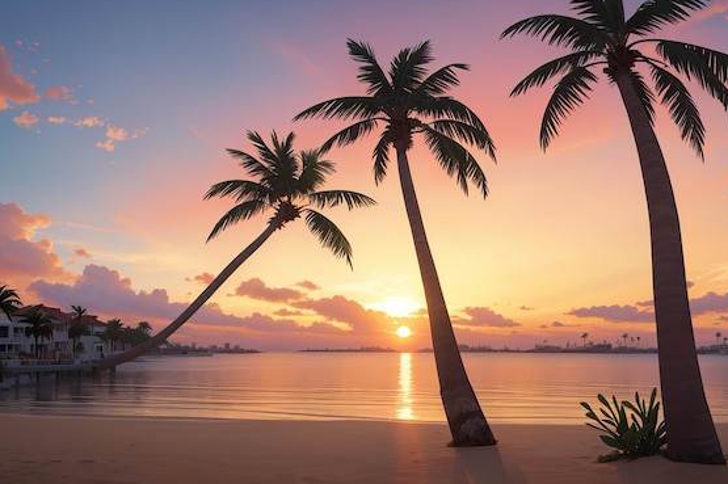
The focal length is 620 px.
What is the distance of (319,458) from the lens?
1385cm

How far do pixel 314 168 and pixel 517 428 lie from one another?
45.3 feet

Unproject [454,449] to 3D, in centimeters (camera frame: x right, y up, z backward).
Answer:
(223, -509, -1509)

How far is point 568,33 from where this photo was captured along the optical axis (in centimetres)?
1382

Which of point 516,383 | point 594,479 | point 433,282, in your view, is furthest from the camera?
point 516,383

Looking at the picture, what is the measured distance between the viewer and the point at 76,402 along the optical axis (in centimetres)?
4271

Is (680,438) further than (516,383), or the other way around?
(516,383)

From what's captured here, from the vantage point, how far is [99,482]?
1032 centimetres

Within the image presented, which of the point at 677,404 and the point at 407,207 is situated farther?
the point at 407,207

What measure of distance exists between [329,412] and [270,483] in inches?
1070

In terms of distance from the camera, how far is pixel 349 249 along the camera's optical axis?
26.6 metres

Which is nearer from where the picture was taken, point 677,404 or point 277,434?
point 677,404

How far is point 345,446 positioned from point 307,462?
11.9 ft

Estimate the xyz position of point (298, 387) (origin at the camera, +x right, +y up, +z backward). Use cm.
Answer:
(-696, -1548, -6570)

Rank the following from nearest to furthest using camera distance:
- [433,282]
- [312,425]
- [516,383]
1. [433,282]
2. [312,425]
3. [516,383]

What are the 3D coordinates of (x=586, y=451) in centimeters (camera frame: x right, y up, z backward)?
(506, -476, -1386)

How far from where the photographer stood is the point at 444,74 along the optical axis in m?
18.0

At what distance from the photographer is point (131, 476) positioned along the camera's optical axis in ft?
35.7

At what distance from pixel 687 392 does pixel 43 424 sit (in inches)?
749

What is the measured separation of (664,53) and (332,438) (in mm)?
13727

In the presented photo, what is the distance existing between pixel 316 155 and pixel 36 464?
1832 centimetres

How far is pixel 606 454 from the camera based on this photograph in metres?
13.0

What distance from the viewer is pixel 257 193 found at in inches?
1070
